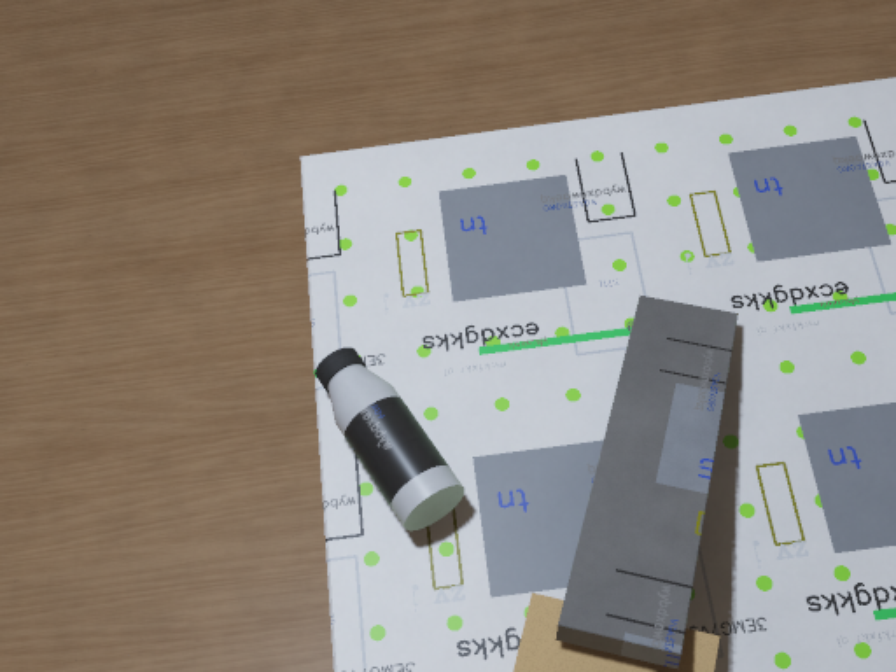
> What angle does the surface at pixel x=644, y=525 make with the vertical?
around 73°
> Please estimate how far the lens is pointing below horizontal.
around 61°
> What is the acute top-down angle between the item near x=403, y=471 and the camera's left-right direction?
around 57°
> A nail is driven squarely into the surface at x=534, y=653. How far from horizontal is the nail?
around 90°
